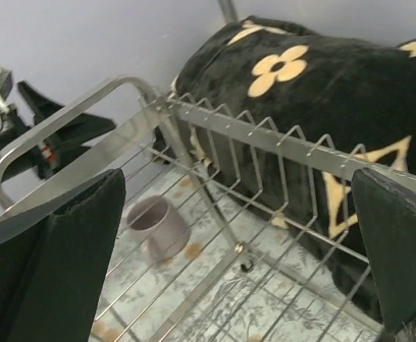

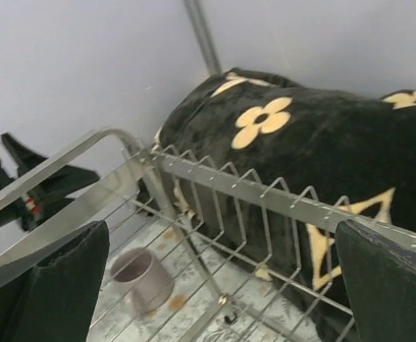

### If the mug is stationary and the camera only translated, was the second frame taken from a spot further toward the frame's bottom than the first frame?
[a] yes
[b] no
b

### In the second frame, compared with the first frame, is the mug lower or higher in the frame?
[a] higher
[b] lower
b

